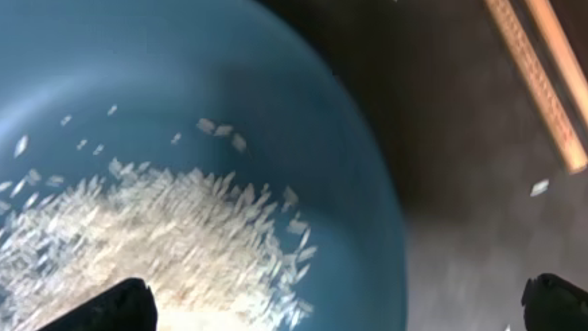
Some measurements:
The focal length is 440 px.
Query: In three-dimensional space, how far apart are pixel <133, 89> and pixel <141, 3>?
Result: About 0.041 meters.
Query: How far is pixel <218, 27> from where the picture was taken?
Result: Somewhere near 0.148 meters.
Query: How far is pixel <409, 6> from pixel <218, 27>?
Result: 0.079 meters
